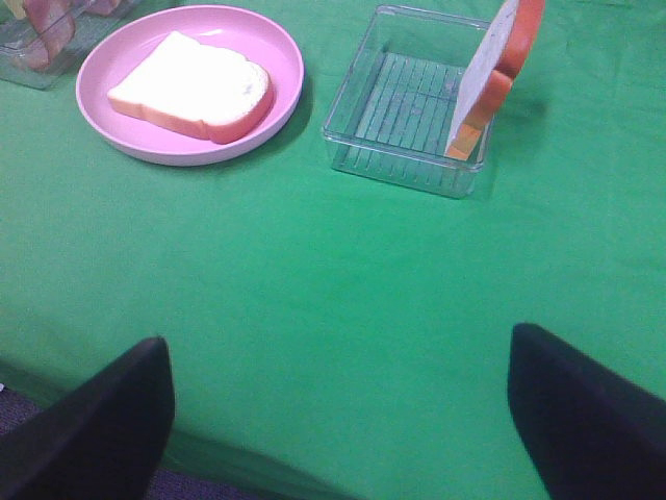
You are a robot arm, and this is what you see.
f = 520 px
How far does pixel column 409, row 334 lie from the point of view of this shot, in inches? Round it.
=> 14 inches
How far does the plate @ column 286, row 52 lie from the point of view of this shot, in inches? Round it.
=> 20 inches
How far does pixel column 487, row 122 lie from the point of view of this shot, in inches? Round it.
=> 16 inches
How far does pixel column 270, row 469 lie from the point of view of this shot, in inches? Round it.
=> 13 inches
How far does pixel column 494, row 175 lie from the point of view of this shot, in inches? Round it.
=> 18 inches
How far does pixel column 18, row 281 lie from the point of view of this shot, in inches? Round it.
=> 15 inches
